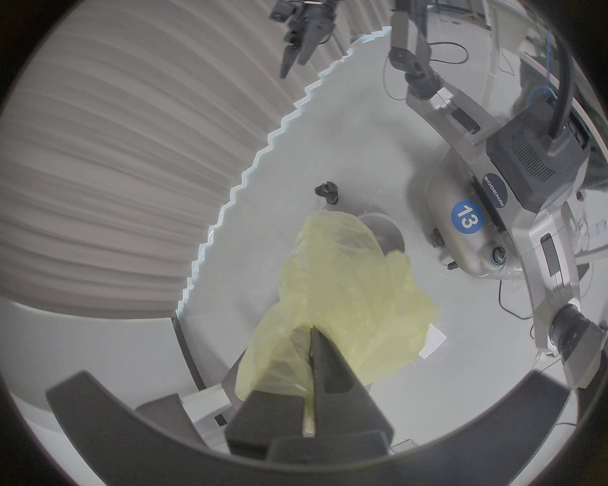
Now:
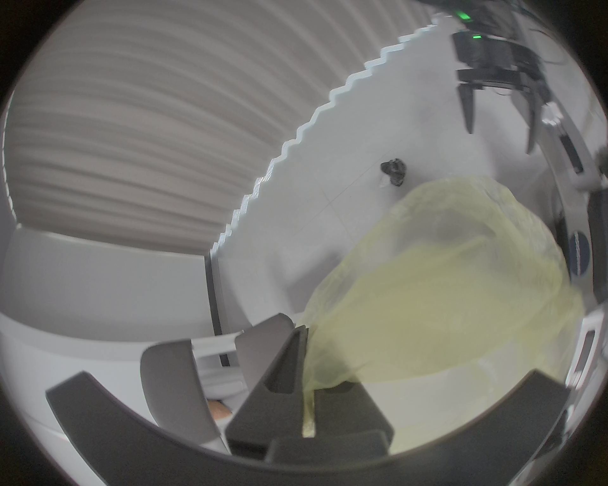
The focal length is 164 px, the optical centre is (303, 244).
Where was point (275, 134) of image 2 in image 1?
[221, 181]
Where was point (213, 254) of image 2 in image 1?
[179, 314]
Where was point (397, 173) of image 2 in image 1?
[330, 193]
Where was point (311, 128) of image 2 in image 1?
[254, 171]
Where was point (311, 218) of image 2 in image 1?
[267, 252]
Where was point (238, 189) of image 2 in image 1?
[193, 239]
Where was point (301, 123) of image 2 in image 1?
[244, 168]
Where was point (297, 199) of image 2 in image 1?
[251, 238]
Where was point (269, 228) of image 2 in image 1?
[230, 271]
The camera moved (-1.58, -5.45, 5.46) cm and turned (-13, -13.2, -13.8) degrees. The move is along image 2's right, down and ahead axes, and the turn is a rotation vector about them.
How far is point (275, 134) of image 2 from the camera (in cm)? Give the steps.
In image 1: (221, 181)
Lens distortion: too large to triangulate
Depth ≈ 110.1 cm
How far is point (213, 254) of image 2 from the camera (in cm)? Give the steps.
In image 1: (179, 314)
Lens distortion: too large to triangulate
Depth ≈ 197.6 cm
